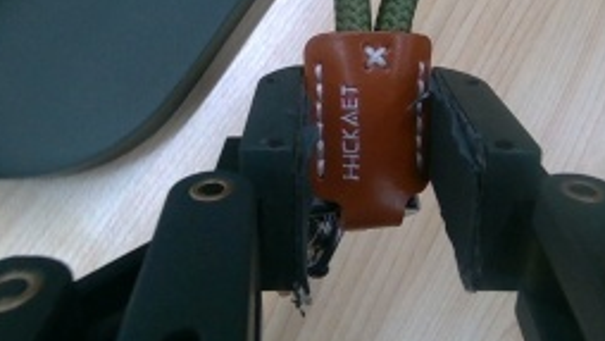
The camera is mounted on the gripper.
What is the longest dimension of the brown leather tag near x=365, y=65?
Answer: 3.7 cm
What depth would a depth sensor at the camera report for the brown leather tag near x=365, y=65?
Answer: 9.5 cm
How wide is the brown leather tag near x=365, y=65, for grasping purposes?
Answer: 2.1 cm
